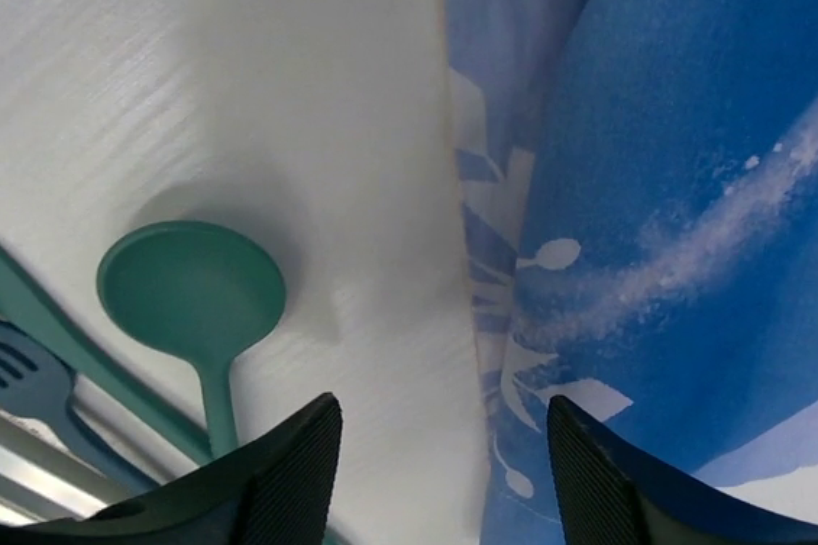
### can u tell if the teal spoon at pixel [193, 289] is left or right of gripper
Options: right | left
left

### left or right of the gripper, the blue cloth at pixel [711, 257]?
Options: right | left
right

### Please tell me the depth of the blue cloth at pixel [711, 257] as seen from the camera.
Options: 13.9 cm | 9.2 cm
13.9 cm

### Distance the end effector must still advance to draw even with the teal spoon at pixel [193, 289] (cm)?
1.5 cm.

